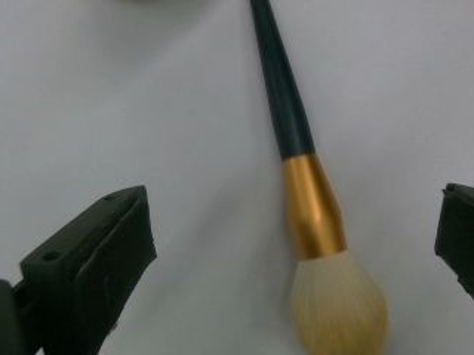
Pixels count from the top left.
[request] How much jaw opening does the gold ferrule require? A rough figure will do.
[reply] Looks like 0.02 metres.
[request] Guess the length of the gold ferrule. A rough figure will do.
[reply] 0.04 metres, roughly.
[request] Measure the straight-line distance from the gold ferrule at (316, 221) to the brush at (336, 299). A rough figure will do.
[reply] The distance is about 0.03 metres.
